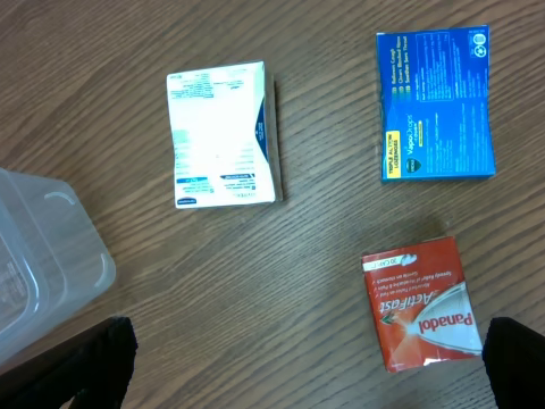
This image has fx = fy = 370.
Operator: the blue box at 433,61 relative to the jaws, all three axes please
(in millimeters) A rough figure will do.
Robot: 94 mm right, then 53 mm up, then 221 mm forward.
Operator: What distance lies between the container at 28,263 and the tips of the gripper in millimeters? A rough figure will do.
Robot: 229 mm.
Operator: Along the gripper's pointing direction, how far is the fingertip plane from the red box at 427,331 in millimeters? A rough figure will do.
Robot: 134 mm.
Operator: Estimate the left/right move needed to align the gripper with the red box at 427,331. (in millimeters) A rough figure will do.
Robot: 89 mm right.
